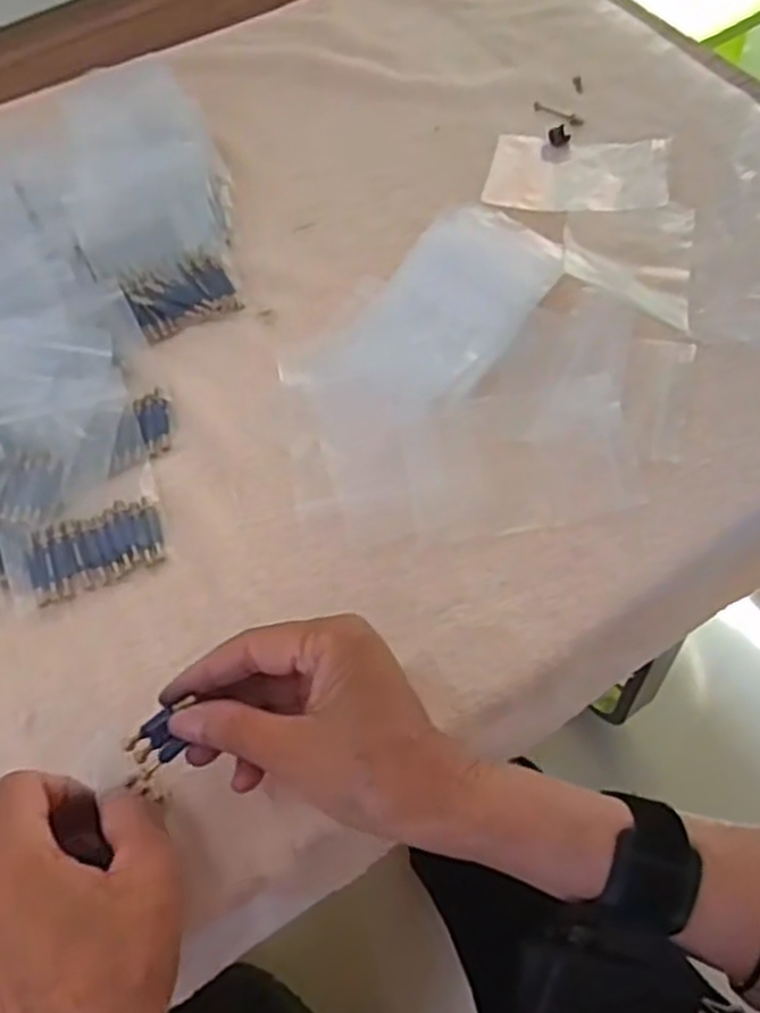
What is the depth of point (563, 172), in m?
0.551
